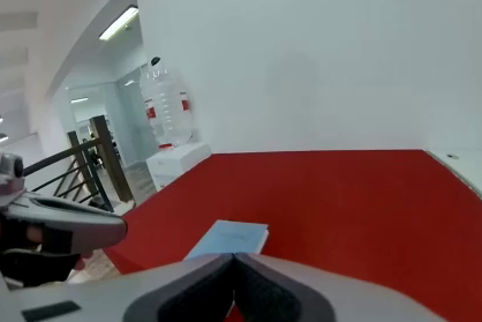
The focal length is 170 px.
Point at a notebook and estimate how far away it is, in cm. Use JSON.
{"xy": [230, 238], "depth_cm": 40.2}
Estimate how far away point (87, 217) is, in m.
0.115
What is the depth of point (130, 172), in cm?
435.1
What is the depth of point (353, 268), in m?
0.262
